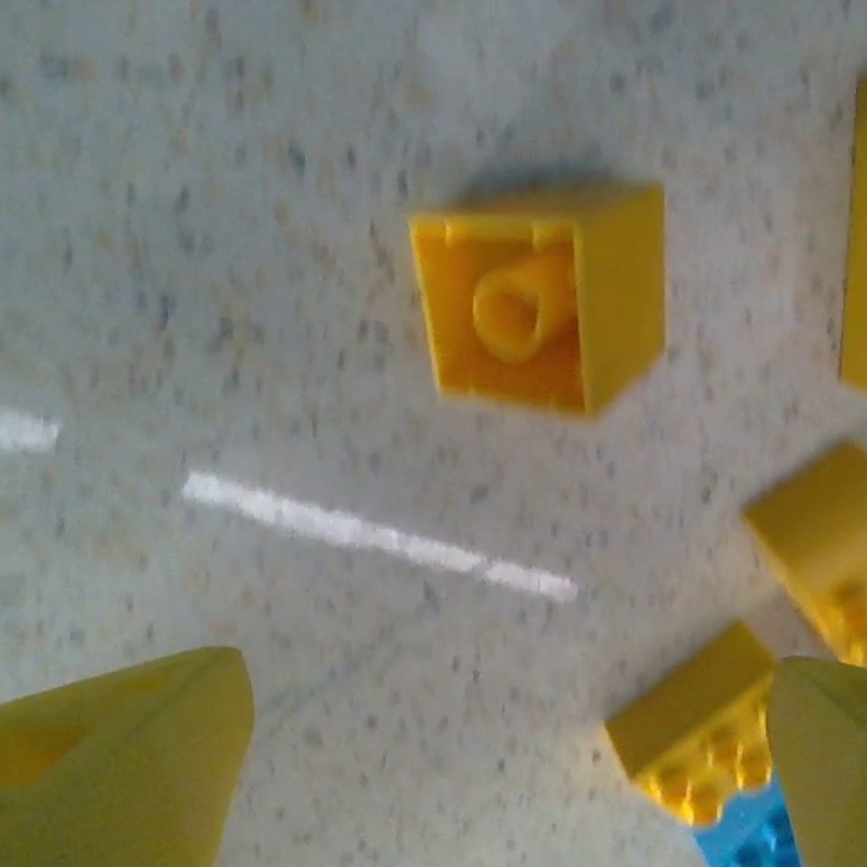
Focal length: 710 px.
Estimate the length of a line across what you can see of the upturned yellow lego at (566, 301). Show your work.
Physical size ≈ 4.1 cm
Opposite edges: (425, 304), (663, 299)
Size in the image = √((663 - 425)² + (304 - 299)²) = 238 px
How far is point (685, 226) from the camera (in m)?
0.132
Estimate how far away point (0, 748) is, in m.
0.069
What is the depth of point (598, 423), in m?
0.147
